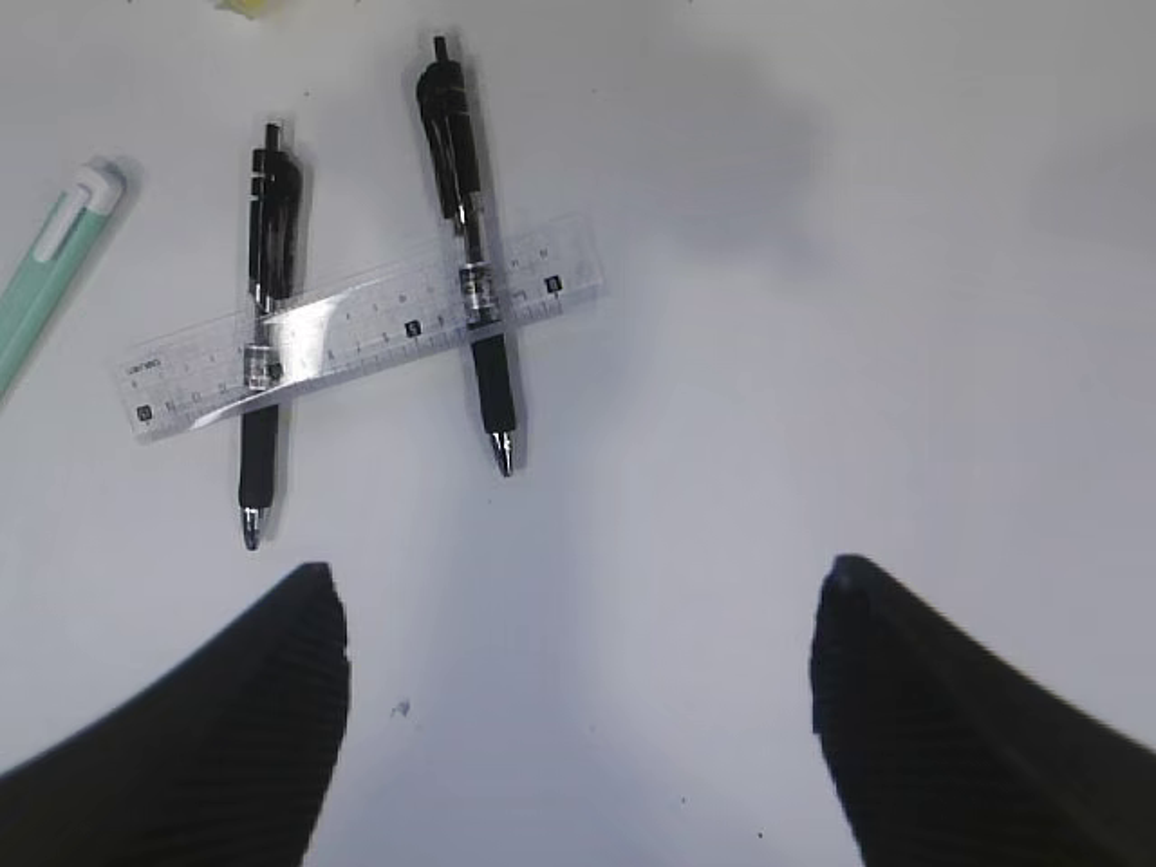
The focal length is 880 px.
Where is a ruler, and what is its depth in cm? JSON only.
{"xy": [394, 315], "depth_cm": 30.0}
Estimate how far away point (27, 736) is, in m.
0.343
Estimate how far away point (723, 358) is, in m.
0.299
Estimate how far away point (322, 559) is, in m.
0.321
